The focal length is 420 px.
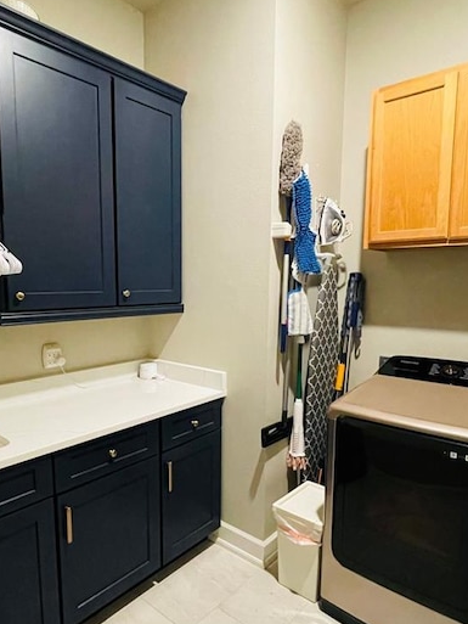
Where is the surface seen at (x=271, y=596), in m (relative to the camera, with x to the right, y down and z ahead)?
(0.16, 1.30, 1.86)

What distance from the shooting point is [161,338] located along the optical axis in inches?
97.6

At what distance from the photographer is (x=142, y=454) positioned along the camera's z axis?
1742 mm

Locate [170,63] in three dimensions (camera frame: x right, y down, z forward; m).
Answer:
(-0.35, -1.32, 2.34)

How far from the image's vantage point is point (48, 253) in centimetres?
168

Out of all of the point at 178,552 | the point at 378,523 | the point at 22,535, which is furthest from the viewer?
the point at 178,552

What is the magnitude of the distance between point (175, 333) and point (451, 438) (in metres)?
1.45

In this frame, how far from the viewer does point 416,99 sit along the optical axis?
6.58 feet

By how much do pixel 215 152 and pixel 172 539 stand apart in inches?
74.4

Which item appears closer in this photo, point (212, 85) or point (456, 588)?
point (456, 588)

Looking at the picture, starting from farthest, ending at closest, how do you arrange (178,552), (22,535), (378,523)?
(178,552), (378,523), (22,535)

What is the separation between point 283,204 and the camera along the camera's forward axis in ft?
6.79

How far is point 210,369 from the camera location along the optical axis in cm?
223

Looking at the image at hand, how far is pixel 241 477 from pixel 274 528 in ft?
1.05

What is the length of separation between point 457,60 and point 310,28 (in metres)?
0.71

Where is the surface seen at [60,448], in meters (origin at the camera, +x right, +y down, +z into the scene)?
(-0.62, 0.49, 1.43)

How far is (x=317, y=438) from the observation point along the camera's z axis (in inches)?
91.8

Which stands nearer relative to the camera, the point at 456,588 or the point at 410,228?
the point at 456,588

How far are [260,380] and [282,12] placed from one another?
5.39 ft

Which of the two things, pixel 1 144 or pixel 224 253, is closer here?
pixel 1 144

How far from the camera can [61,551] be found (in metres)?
1.45

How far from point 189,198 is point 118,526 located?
1.63m

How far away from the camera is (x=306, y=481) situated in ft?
7.32
